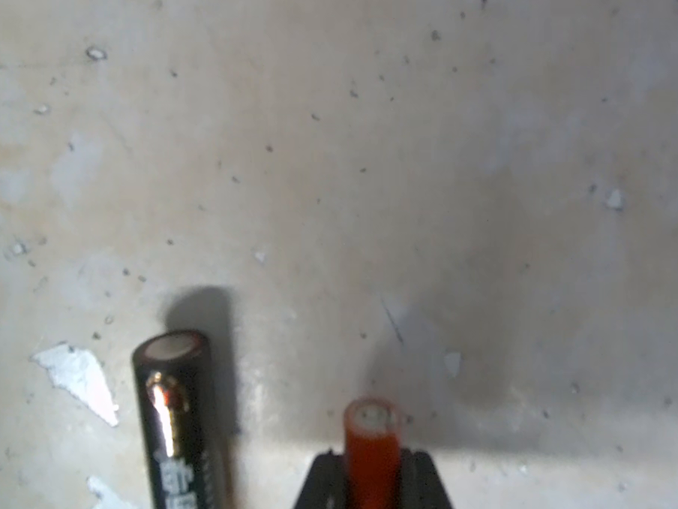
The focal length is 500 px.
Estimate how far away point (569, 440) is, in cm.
10.5
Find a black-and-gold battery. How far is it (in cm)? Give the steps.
Position in the image: (182, 440)
Edge pixels: (149, 471), (224, 461)
Apparent span = sqrt((224 - 149)**2 + (471 - 461)**2) = 76 px
Real span ~ 1.4 cm
Distance = focal length * real span / apparent span = 500 * 1.4 / 76 = 9.2 cm
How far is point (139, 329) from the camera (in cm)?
10.3
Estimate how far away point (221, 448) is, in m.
0.107
